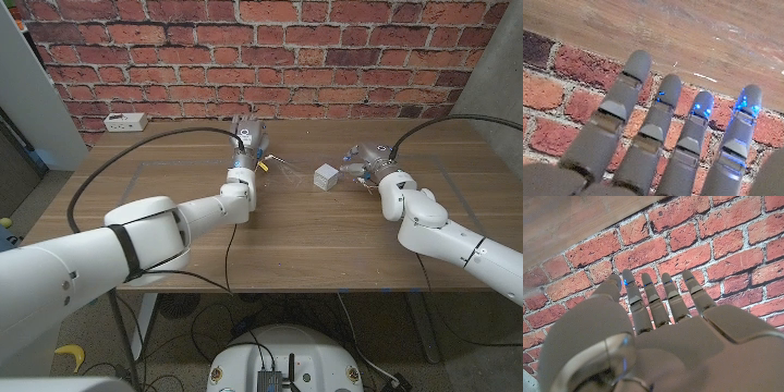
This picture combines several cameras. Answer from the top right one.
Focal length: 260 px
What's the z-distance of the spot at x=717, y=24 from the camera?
approximately 11.0 inches
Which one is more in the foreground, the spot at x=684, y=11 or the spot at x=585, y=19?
the spot at x=684, y=11
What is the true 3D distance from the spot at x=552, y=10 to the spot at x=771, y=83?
approximately 12.8 inches
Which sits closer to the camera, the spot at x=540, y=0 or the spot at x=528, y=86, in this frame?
the spot at x=540, y=0
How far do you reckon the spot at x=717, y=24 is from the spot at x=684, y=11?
approximately 1.4 inches
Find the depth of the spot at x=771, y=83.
approximately 15.3 inches
